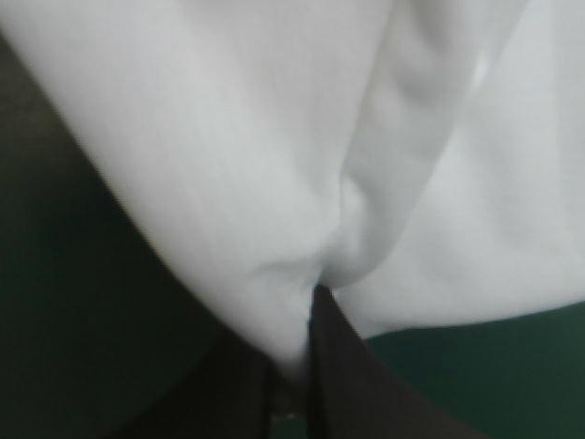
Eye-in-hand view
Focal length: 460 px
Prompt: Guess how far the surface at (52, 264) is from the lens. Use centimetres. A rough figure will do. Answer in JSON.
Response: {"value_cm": 10}

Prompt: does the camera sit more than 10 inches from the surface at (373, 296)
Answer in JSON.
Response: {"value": false}

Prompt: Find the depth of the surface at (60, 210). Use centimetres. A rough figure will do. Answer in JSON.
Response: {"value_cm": 10}

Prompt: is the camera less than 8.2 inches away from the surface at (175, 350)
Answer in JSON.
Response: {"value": true}

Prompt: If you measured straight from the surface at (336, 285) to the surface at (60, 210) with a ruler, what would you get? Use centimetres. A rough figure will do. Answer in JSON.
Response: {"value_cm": 6}

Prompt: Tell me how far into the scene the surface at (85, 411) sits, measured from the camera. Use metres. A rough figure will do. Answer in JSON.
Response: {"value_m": 0.12}

